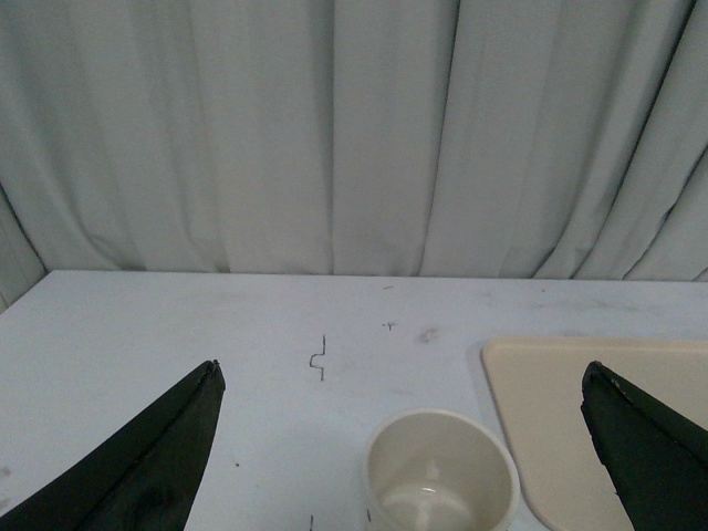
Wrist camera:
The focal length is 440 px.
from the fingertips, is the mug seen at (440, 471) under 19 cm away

no

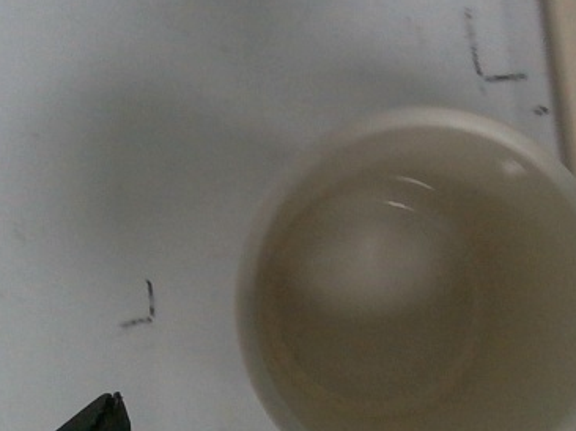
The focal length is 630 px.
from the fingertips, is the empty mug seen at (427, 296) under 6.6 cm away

no

